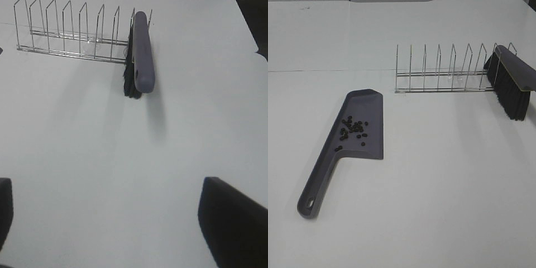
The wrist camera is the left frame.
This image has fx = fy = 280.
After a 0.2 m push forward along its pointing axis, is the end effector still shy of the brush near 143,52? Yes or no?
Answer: yes
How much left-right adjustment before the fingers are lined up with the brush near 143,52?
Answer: right by 69 mm
